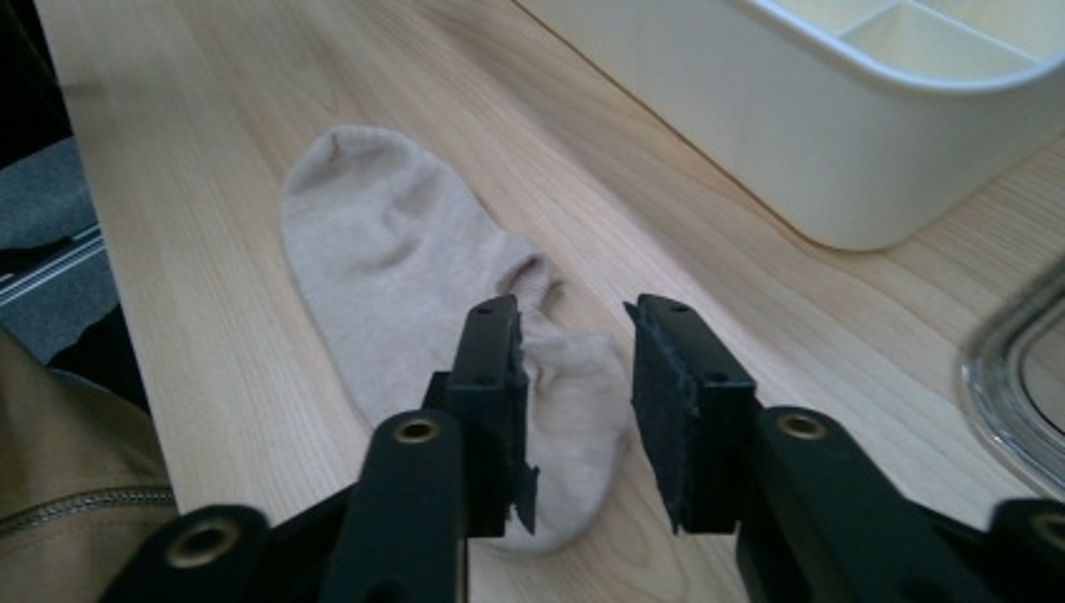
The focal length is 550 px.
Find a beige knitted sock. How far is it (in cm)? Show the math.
Location: (400, 252)
Opposite edges: (366, 417), (537, 246)
Apparent size = √((537 − 366)² + (417 − 246)²) = 242 px
Physical size ≈ 8.7 cm
Depth = focal length × physical size / apparent size = 550 × 8.7 / 242 = 19.8 cm
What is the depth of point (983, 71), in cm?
16.9
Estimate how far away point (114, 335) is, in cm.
32.2
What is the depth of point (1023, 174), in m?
0.194
